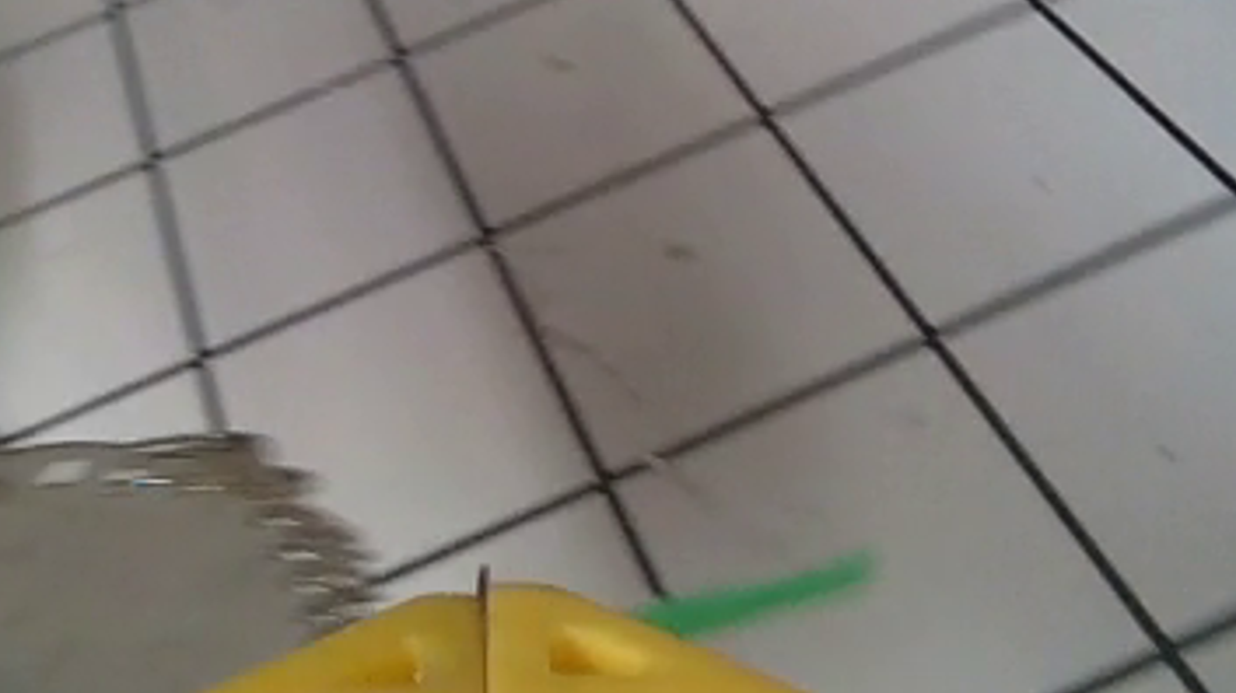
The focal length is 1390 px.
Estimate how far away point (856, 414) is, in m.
0.38
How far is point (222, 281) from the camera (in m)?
0.47
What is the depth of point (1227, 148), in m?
0.41
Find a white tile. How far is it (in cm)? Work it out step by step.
Position in the image: (691, 292)
Edges: (555, 356), (839, 227)
Size in the image = sqrt((839 - 555)**2 + (356 - 227)**2) = 312 px
Real size ~ 9.5 cm
Distance = focal length * real size / size in the image = 1390 * 9.5 / 312 = 42.3 cm
